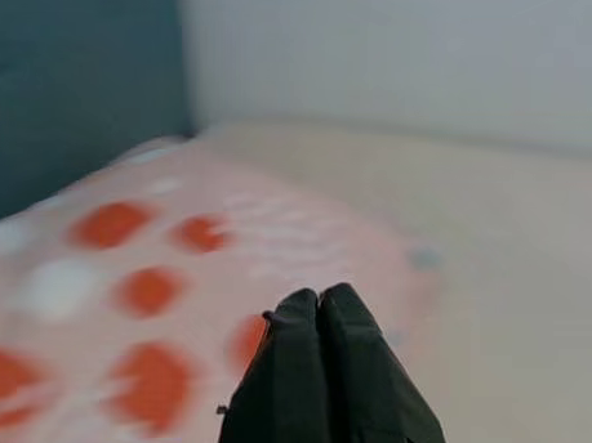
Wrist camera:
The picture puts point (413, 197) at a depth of 0.77 m.
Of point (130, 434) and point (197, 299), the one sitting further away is point (197, 299).
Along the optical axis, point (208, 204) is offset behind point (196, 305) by 0.08 m.
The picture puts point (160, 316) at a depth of 0.35 m.
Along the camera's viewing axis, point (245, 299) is 0.38 m out.
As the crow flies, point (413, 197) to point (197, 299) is 0.47 m.
